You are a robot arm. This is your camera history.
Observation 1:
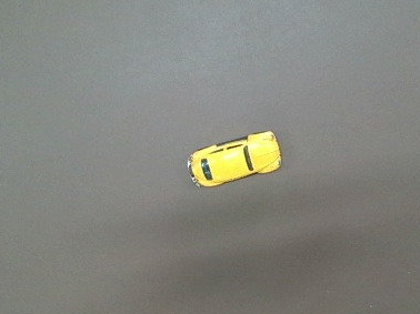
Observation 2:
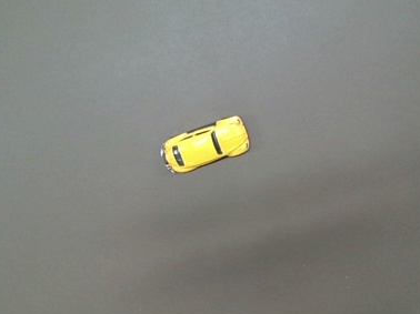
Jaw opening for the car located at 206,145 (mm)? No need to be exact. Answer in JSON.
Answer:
{"estimate_mm": 45}
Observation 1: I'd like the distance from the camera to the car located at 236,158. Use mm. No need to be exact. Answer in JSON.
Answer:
{"estimate_mm": 491}
